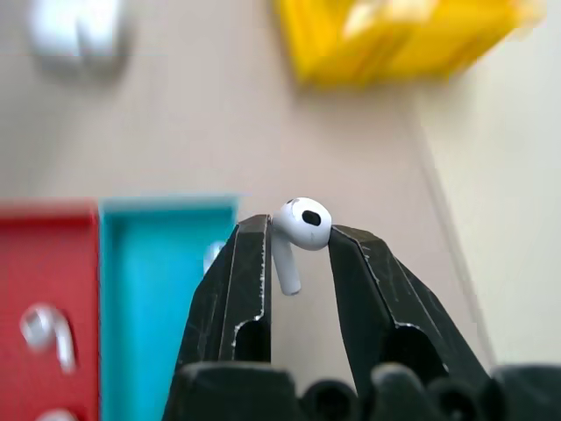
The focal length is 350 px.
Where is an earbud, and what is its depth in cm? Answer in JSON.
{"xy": [44, 326], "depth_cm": 16.9}
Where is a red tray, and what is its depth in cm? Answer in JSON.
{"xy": [44, 236], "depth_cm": 18.5}
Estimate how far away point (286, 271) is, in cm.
11.4
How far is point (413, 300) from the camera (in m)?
0.066
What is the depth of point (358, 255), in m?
0.076
